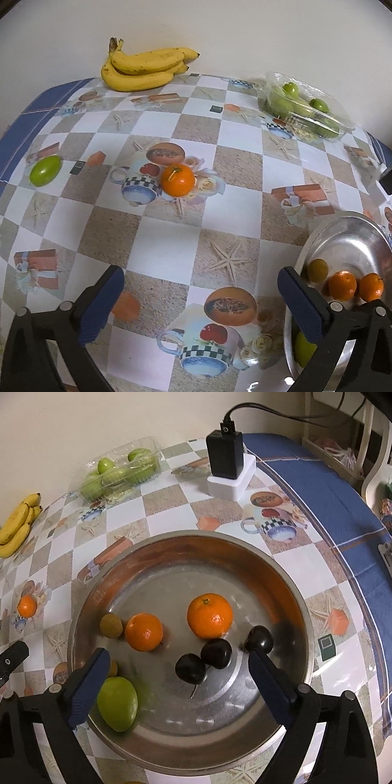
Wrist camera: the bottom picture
Query: Would the steel bowl @ (149, 549) be more than 100 mm from the camera in this shot?
Result: yep
Query: how far between the surface at (36, 617) and the green mango @ (118, 704)
Report lengths in millimeters. Answer in a sentence.
Result: distance from the surface at (36, 617) to the green mango @ (118, 704) is roughly 219 mm
Query: Range to the green mango @ (118, 704) (millimeters)? Answer in a sentence.
Result: The green mango @ (118, 704) has a depth from the camera of 126 mm.
Query: The surface at (225, 524) and the surface at (248, 650): which of them is farther from the lens? Answer in a sentence.
Result: Comparing how far the surface at (225, 524) and the surface at (248, 650) are from the camera, the farther is the surface at (225, 524).
Query: For this image, is the camera closer to the surface at (36, 617) or not, when compared with the small brownish fruit @ (111, 625)?
Result: nope
Query: What's the distance to the surface at (231, 538) from the camera position (millimeters)? Answer in a sentence.
Result: The camera is separated from the surface at (231, 538) by 179 mm.
